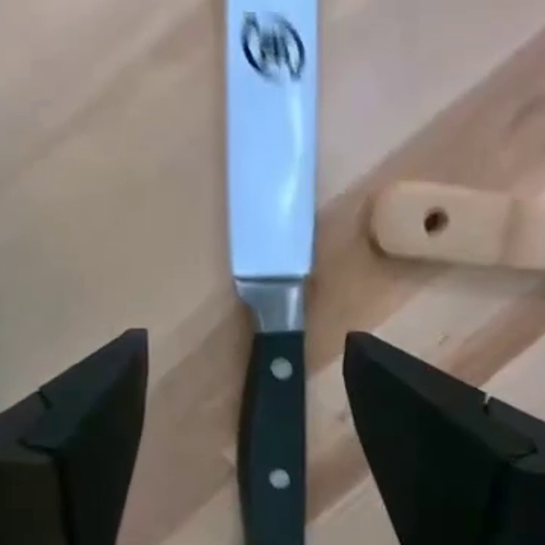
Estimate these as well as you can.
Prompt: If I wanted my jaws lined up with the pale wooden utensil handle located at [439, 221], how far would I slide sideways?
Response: For the pale wooden utensil handle located at [439, 221]: 6.4 centimetres to the right.

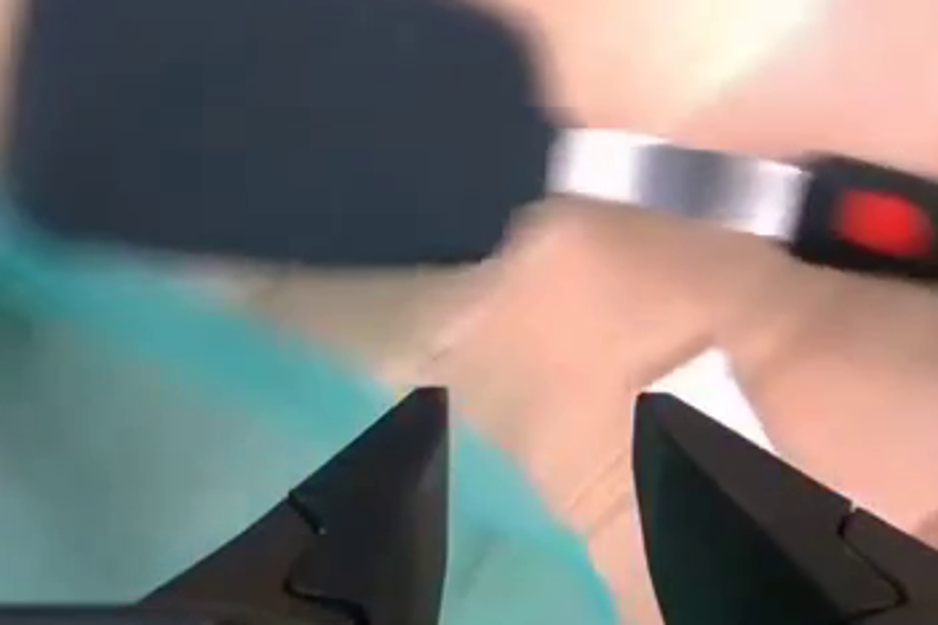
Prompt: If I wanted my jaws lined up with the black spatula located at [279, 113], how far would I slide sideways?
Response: For the black spatula located at [279, 113]: 4.9 centimetres to the left.

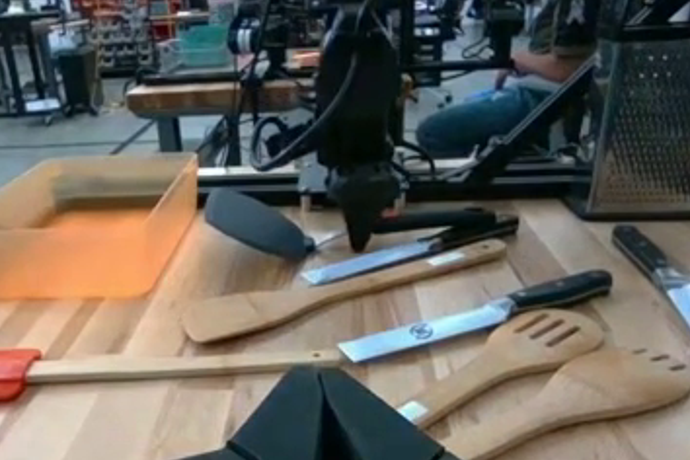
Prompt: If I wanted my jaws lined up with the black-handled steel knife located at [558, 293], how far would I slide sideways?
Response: For the black-handled steel knife located at [558, 293]: 21.3 centimetres to the right.

